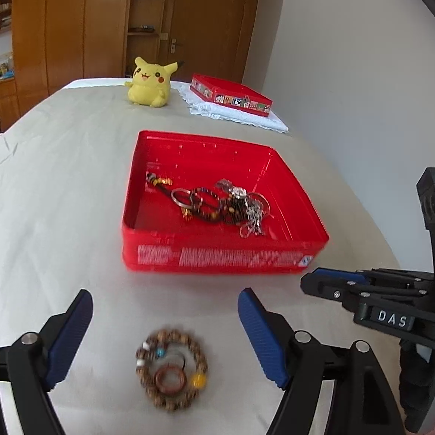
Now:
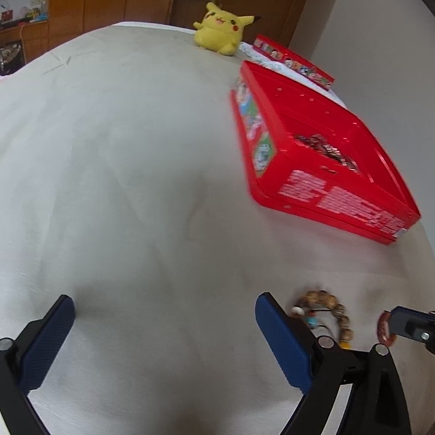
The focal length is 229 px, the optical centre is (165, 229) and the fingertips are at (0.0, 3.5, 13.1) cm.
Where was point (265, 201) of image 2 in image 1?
[134, 267]
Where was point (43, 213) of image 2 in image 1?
out of view
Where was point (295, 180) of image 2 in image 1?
[144, 252]
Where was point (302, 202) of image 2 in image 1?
[161, 265]
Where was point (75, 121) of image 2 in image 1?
[11, 223]
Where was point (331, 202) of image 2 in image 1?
[190, 259]
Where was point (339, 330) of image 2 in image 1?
[195, 362]
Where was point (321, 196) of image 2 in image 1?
[174, 258]
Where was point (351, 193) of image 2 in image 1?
[205, 248]
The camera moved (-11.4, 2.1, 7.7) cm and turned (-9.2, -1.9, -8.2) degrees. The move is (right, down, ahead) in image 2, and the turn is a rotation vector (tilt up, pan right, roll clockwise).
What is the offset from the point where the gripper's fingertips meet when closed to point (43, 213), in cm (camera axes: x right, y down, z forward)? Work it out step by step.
Match in image 1: out of view, so can't triangulate
Depth by eye ~ 14.4 cm
Right of the camera ~ -8.6 cm
Down from the camera ~ -1.1 cm
Offset = (right, down, depth) - fingertips = (-8.6, -1.1, 14.4) - (0.0, 3.5, 13.1) = (-8.6, -4.6, 1.3) cm
Is that point where the fingertips would close? no
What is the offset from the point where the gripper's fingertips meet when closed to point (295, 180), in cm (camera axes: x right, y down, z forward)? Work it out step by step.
Match in image 1: (144, 252)
Lens distortion: too large to triangulate
Depth by eye ~ 15.3 cm
Right of the camera ~ 10.0 cm
Down from the camera ~ -3.8 cm
Offset = (right, down, depth) - fingertips = (10.0, -3.8, 15.3) - (0.0, 3.5, 13.1) = (10.0, -7.3, 2.2) cm
Is that point where the fingertips would close? no
